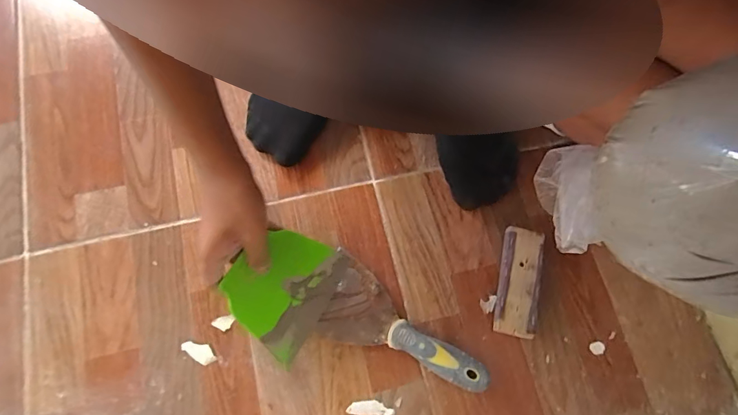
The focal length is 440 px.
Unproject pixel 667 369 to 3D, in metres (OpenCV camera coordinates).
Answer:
(0.327, 0.178, 0.480)

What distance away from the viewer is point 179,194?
52.1cm

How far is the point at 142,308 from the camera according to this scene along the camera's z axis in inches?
18.78

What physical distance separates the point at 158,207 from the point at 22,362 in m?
0.21

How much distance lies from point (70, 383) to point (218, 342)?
0.15m

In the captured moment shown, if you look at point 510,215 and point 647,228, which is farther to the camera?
point 510,215

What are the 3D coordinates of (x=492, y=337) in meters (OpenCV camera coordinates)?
(0.136, 0.144, 0.483)

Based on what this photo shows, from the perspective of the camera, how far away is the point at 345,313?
479 mm

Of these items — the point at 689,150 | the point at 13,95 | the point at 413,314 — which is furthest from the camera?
the point at 13,95

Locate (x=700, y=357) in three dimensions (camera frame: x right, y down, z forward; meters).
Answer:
(0.369, 0.167, 0.487)

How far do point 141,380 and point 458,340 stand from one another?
337 millimetres

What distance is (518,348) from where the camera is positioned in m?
0.48

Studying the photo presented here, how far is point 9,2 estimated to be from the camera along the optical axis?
23.39 inches

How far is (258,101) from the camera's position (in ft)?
1.74

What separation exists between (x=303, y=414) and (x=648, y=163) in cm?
41.8

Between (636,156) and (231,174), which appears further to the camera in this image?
(231,174)

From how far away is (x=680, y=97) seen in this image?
0.14 metres

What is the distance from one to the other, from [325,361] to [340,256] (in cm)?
11.2

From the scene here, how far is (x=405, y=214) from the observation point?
52.2cm

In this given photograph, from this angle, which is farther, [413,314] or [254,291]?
[413,314]

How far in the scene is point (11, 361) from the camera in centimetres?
45.9

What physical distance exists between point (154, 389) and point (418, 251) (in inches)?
12.45

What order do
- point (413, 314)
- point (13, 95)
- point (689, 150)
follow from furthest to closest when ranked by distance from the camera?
point (13, 95) → point (413, 314) → point (689, 150)
